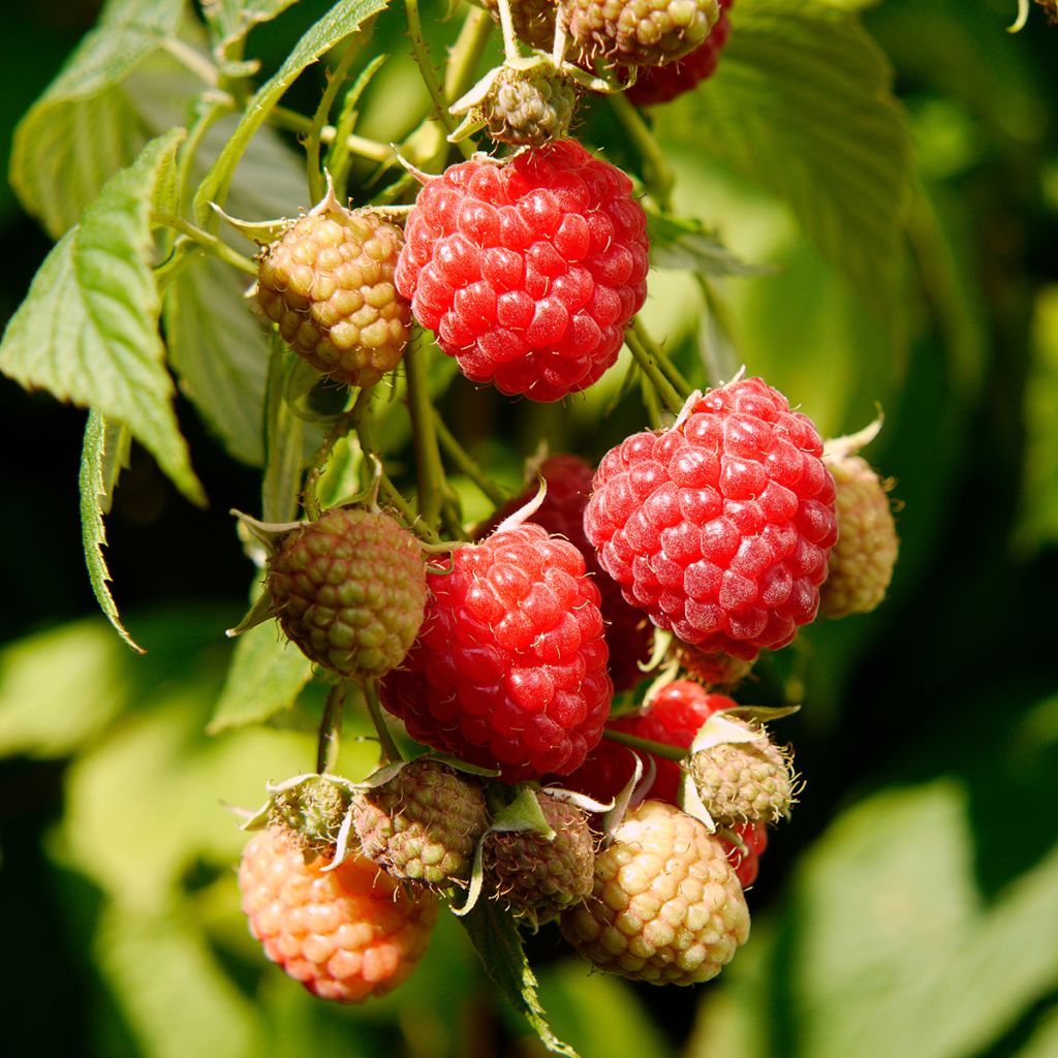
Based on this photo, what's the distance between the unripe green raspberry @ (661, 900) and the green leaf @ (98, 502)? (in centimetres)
5.3 cm
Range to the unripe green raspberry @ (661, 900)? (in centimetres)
16.1 cm
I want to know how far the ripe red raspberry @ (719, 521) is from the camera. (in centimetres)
16.2 cm
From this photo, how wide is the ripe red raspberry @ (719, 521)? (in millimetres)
20 mm
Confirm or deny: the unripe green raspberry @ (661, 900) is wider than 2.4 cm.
no
